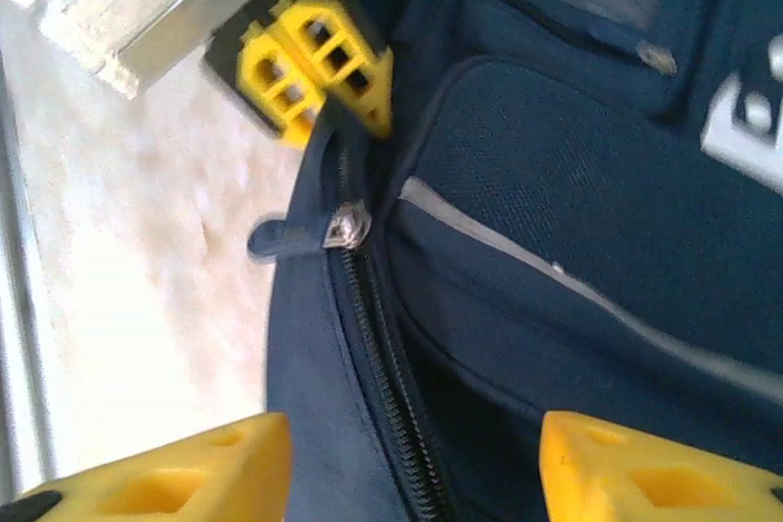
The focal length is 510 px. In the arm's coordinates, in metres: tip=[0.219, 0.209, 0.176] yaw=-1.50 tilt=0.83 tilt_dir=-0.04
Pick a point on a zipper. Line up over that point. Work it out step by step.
Zipper: at (390, 396)
Spot straight below the gripper: (398, 440)
Gap right in the image: about -0.002 m
Gap up in the image: about 0.010 m
Image right, in the arm's axes = (cos(yaw), sin(yaw)) = (cos(-1.50), sin(-1.50)) = (0.071, -0.997)
Image up, in the arm's axes = (-sin(yaw), cos(yaw)) = (0.997, 0.071)
Move = gap right * image right + gap up * image up = -0.002 * (0.071, -0.997) + 0.010 * (0.997, 0.071) = (0.010, 0.003) m
Goal = tip + move = (0.219, 0.209) + (0.010, 0.003) = (0.229, 0.212) m
Distance to move = sqrt(0.010^2 + 0.003^2) = 0.010 m
Already lined up (within 0.02 m)? 0.010 < 0.02, so yes
